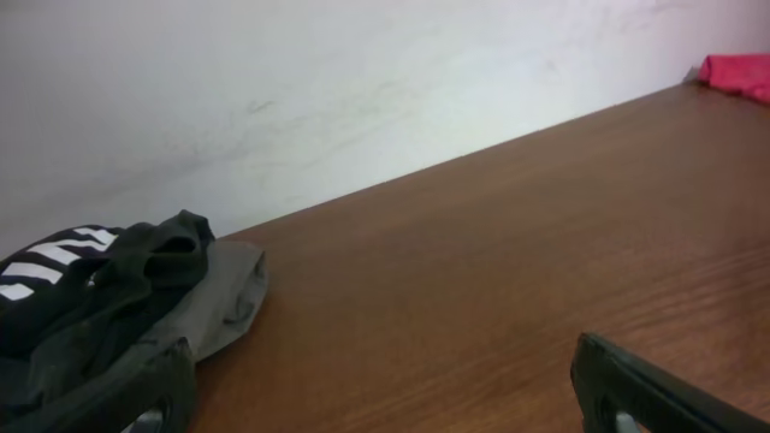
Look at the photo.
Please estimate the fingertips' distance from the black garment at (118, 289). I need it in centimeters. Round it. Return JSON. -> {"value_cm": 30}
